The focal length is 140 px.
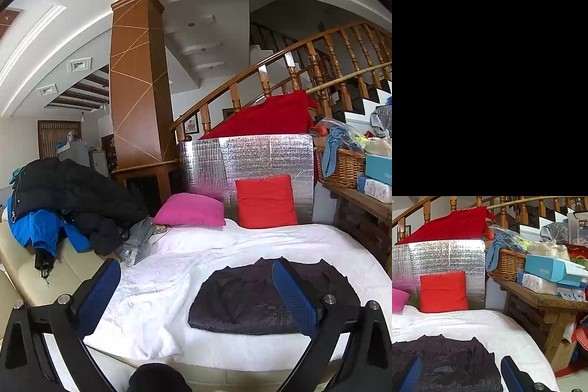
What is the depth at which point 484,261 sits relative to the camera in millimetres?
1313

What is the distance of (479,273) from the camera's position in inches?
52.74

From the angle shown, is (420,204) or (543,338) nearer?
(543,338)

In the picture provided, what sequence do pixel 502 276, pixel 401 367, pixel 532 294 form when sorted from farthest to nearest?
pixel 502 276, pixel 532 294, pixel 401 367

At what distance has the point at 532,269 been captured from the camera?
0.826m

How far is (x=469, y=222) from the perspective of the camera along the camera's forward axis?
122.1 centimetres

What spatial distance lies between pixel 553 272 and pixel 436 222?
1.084 metres

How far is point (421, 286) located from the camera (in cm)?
117.9

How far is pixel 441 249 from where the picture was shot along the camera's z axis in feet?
3.979

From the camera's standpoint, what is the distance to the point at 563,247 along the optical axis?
761mm

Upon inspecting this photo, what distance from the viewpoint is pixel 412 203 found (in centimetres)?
343.0

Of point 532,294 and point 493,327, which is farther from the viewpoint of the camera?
point 493,327

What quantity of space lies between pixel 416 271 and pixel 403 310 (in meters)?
0.465

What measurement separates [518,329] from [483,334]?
243mm

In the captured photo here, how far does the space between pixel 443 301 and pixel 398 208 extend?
14.717ft

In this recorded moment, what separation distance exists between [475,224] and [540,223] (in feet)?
2.485

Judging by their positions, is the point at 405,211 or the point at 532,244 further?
the point at 405,211

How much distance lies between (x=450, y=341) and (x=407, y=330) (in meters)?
0.329

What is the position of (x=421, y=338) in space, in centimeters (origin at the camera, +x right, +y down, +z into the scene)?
(-33.9, 21.8, 63.6)

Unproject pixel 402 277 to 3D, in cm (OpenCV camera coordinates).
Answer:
(-80.3, -18.9, 116.9)

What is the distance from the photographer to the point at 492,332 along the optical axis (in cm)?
79.2

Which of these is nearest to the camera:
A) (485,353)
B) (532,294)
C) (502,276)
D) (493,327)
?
(485,353)

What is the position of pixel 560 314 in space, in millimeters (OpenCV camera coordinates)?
(400, 94, 741)
